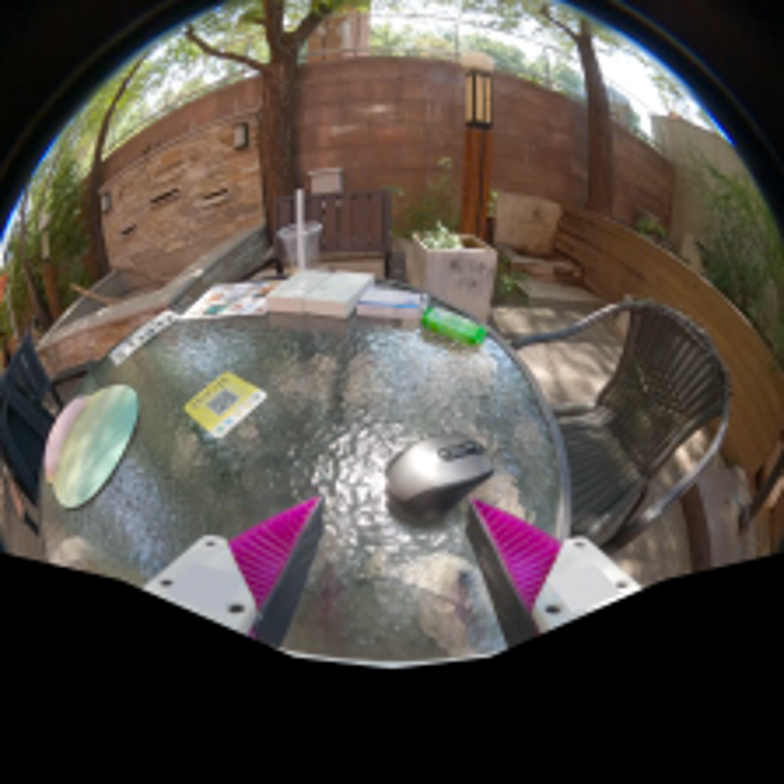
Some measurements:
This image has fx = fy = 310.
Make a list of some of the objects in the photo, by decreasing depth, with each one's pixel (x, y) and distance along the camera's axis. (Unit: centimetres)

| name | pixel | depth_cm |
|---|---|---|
| white planter box | [467, 274] | 161.4 |
| brown wooden chair | [355, 225] | 107.4 |
| clear plastic cup | [288, 239] | 51.2 |
| white book | [292, 292] | 47.4 |
| white book | [376, 299] | 46.4 |
| white book | [337, 295] | 46.3 |
| green plastic object | [439, 320] | 42.1 |
| yellow QR code card | [225, 400] | 32.4 |
| silver computer mouse | [432, 477] | 21.8 |

